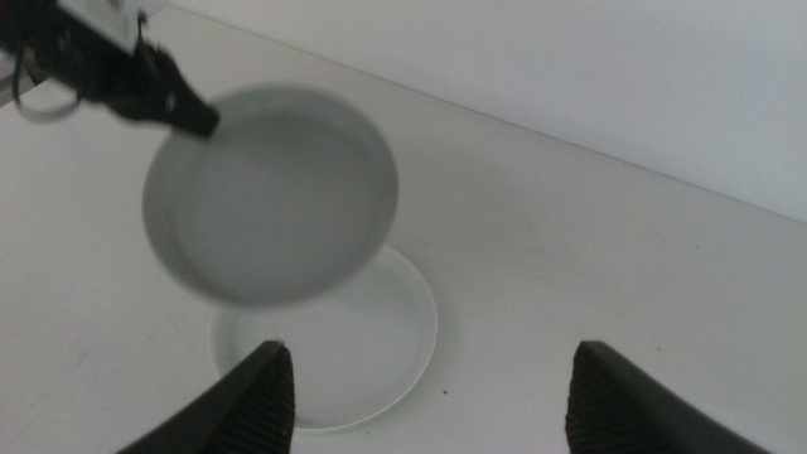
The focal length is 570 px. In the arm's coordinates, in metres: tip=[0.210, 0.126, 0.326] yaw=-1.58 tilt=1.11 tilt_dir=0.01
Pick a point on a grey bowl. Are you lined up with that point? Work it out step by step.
Grey bowl: at (272, 196)
Going straight down, the gripper lands: below the image
Offset right in the image ≈ -0.115 m
Offset up in the image ≈ 0.263 m
Image right, in the arm's axes = (cos(yaw), sin(yaw)) = (cos(-1.58), sin(-1.58)) = (-0.009, -1.000)
Image up, in the arm's axes = (-sin(yaw), cos(yaw)) = (1.000, -0.009)
Move = offset right × image right + offset up × image up = -0.115 × (-0.009, -1.000) + 0.263 × (1.000, -0.009) = (0.264, 0.113) m
Target = tip + move = (0.210, 0.126) + (0.264, 0.113) = (0.474, 0.239) m
Length of the move = √(0.264² + 0.113²) = 0.287 m
Lined up (within 0.02 m)? 0.287 ≥ 0.02, so no
